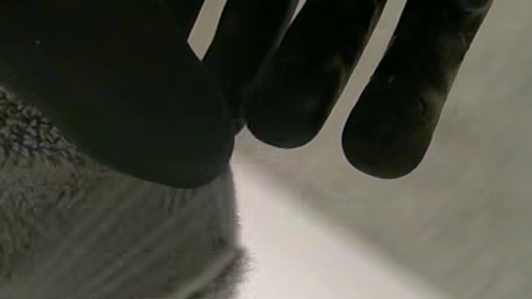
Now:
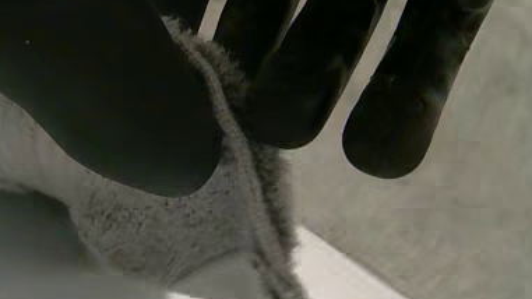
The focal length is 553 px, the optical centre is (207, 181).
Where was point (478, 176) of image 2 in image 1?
[522, 172]
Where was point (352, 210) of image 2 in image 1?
[391, 211]
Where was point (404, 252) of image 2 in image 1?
[446, 252]
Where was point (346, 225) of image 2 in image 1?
[386, 227]
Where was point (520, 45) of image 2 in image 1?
out of view
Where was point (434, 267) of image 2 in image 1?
[479, 268]
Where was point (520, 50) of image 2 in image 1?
out of view
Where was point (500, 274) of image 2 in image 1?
out of view
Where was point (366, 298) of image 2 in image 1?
out of view
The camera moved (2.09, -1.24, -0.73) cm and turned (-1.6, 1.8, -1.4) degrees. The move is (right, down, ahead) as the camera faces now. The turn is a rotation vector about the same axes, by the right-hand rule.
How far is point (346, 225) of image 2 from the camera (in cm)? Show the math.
Same point in image 1: (386, 227)
Lens distortion: small
Corrected for the turn = (386, 227) rotated by (1.6, -1.8, 1.4) degrees = (366, 215)
Disparity in x = 366 - 346 = 20 px
Pixels from centre = 366 - 207 = 159 px
Depth = (focal length × move right - pixels from centre × move ahead) / disparity = (553 × 2.09 - 159 × (-0.73)) / 20 = (1155.77 - (-116.07)) / 20 = 1271.84 / 20 = 63.6 cm
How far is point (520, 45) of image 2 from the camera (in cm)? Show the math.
Same point in image 1: out of view, so can't triangulate
Depth ≈ 55.3 cm
